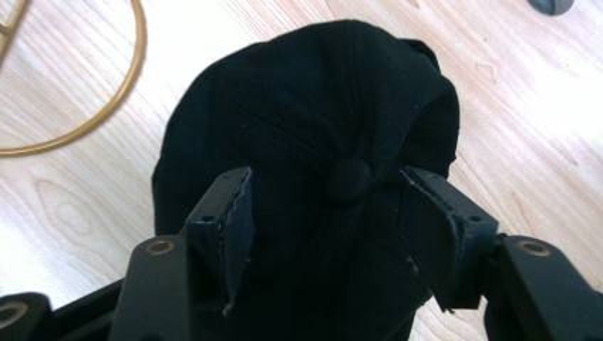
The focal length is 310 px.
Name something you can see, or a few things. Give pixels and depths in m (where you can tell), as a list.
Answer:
- disc (552, 4)
- cap (306, 91): 0.148 m

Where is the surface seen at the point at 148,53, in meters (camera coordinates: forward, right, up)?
(0.205, -0.102, 0.078)

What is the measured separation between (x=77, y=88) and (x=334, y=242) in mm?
190

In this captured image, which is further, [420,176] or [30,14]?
[30,14]

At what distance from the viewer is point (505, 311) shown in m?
0.062

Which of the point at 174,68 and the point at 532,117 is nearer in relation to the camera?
the point at 174,68

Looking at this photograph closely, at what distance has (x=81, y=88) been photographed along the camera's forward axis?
0.647 ft

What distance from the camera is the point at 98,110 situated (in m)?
0.197

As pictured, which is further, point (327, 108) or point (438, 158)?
point (438, 158)

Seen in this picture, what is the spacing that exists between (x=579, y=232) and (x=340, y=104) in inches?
8.92

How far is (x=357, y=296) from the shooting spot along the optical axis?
0.447ft

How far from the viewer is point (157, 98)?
0.203 m

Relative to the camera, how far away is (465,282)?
0.071 meters

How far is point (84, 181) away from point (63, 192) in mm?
14

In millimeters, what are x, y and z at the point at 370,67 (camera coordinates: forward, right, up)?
(144, 33, 48)

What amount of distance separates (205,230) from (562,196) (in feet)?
0.912

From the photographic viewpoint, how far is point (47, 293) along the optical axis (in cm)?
18.1

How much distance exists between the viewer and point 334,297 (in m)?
0.137
